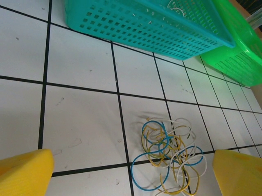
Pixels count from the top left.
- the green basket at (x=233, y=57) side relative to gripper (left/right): Right
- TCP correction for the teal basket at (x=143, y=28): Right by 2 cm, then up by 6 cm
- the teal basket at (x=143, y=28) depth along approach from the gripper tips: 20 cm
